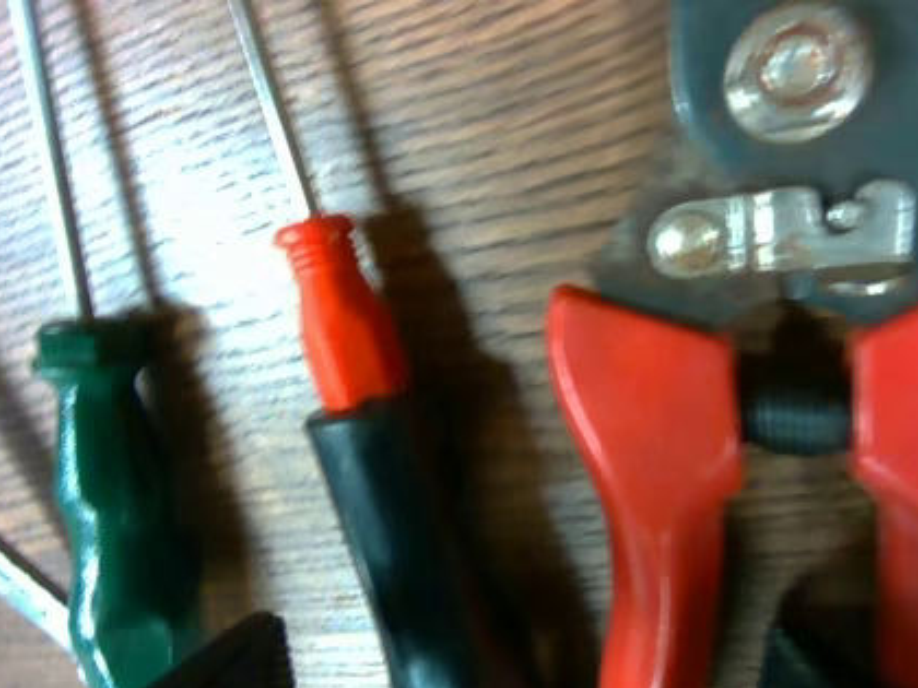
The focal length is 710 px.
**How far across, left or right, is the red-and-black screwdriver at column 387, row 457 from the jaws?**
1.6 cm left.

